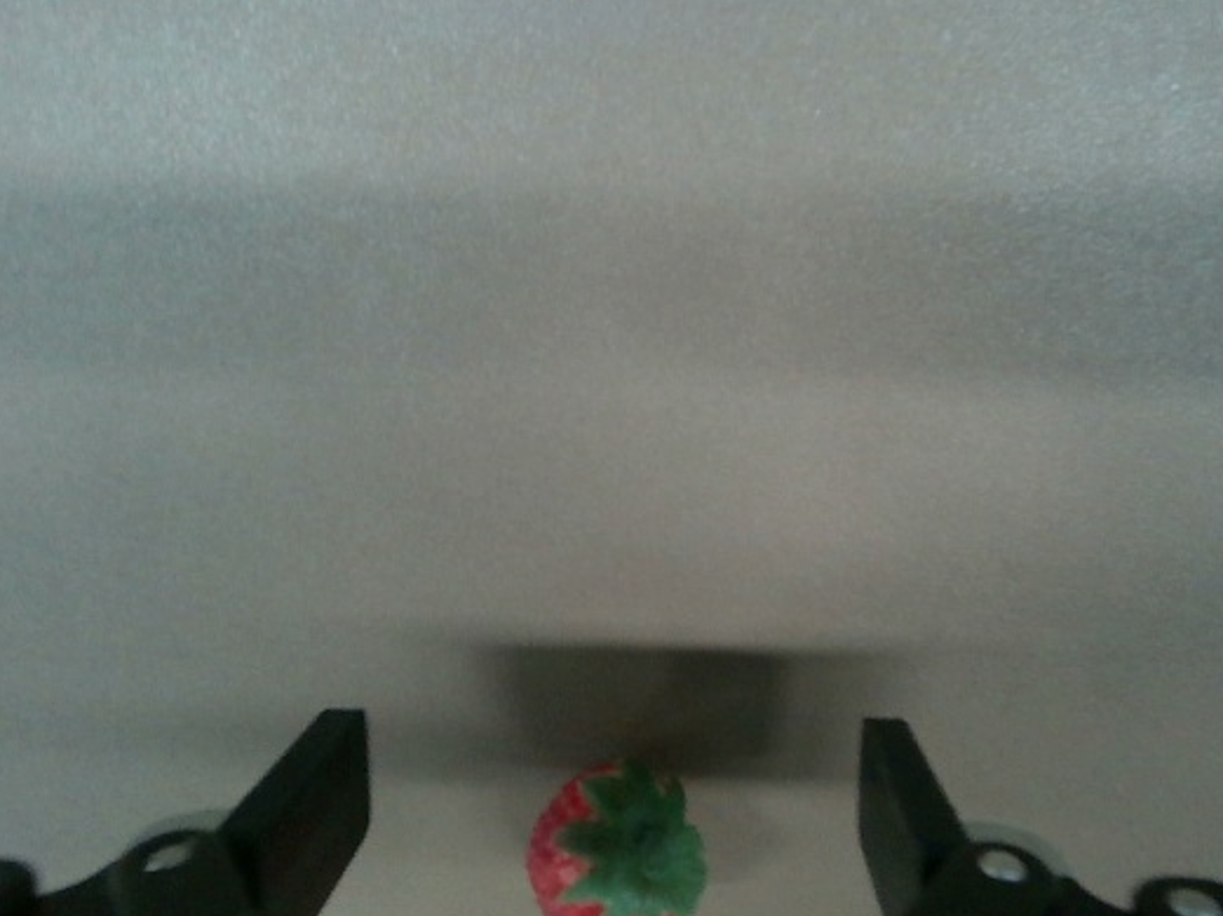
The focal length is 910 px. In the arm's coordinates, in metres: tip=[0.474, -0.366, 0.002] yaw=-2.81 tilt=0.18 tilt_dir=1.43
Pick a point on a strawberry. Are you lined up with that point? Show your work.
Strawberry: at (616, 863)
Going straight down, the gripper lands at: (614, 774)
Gap right in the picture ≈ 0.001 m
Gap up in the picture ≈ -0.011 m
Picture right, in the arm's axes = (cos(yaw), sin(yaw)) = (cos(-2.81), sin(-2.81)) = (-0.946, -0.326)
Picture up, in the arm's axes = (-sin(yaw), cos(yaw)) = (0.326, -0.946)
Move = gap right · picture right + gap up · picture up = 0.001 · (-0.946, -0.326) + (-0.011) · (0.326, -0.946) = (-0.005, 0.010) m
Target = tip + move = (0.474, -0.366) + (-0.005, 0.010) = (0.469, -0.356) m
Length of the move = √((-0.005)² + 0.010²) = 0.011 m
Lined up (within 0.02 m)? 0.011 < 0.02, so yes
